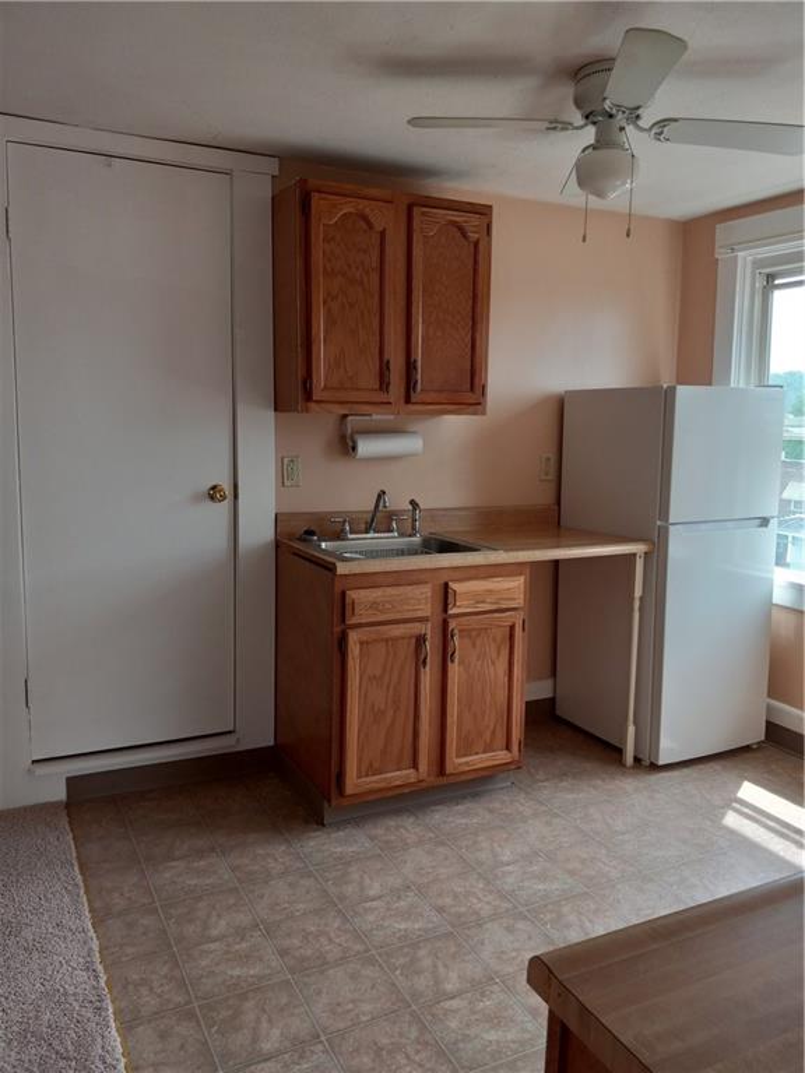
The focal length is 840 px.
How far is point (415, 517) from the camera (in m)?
3.34
